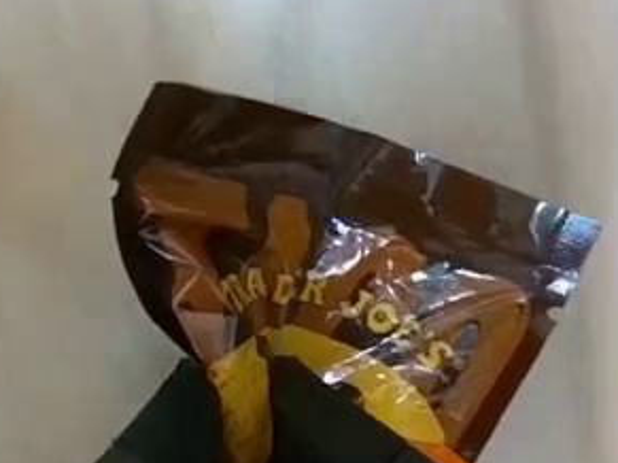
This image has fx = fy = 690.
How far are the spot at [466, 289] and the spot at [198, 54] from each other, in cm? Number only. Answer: 5.7
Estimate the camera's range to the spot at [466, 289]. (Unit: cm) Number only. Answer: 11.0
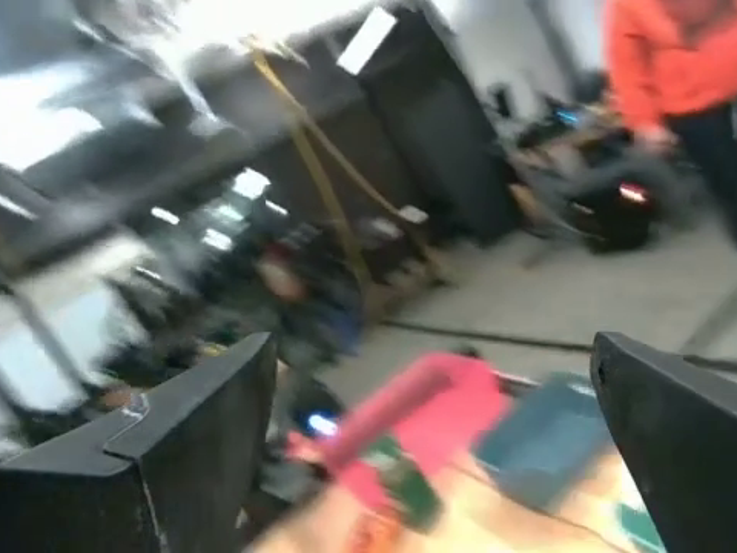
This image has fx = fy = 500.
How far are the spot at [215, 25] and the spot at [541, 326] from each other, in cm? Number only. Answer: 287.7
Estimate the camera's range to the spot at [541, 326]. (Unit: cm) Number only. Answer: 292.1
